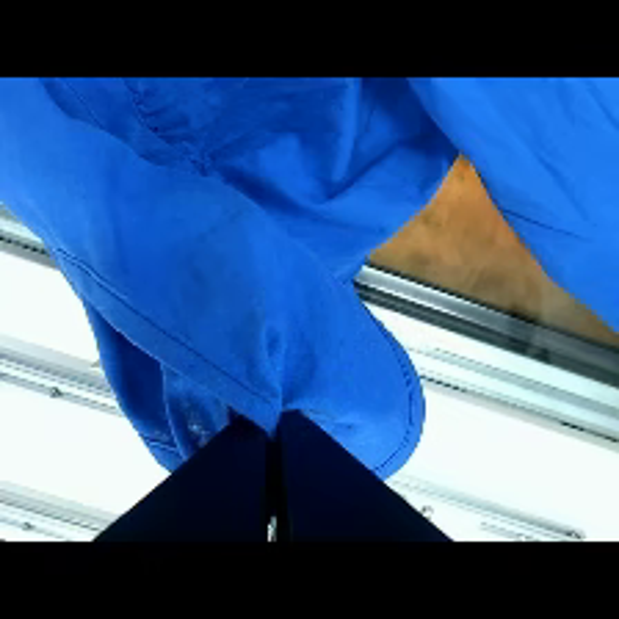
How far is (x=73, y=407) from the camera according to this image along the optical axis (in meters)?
0.483

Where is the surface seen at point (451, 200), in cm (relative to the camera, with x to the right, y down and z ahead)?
(11.4, -8.8, 39.4)

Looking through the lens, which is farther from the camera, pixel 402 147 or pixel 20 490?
pixel 20 490

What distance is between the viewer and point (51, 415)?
0.488 metres

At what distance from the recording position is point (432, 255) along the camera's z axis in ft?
1.347

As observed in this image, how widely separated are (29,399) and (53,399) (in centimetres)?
1.9

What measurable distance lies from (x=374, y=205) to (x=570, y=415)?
0.224m

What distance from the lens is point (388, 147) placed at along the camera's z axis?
1.160 ft

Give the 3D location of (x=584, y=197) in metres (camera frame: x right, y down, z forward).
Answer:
(0.159, -0.073, 0.321)

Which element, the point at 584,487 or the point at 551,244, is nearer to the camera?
the point at 551,244

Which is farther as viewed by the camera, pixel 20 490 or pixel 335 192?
pixel 20 490

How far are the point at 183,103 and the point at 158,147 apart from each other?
0.027 m

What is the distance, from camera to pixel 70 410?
1.589 feet

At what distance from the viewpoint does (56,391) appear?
478mm

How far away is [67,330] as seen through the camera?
1.492 ft

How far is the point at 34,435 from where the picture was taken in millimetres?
497

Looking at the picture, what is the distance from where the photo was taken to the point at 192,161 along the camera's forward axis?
35.0cm

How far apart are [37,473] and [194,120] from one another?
0.319 metres

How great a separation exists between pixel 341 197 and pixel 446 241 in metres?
0.091

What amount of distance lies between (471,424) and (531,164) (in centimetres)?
20.9

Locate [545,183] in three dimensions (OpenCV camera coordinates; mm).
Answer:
(139, -79, 319)
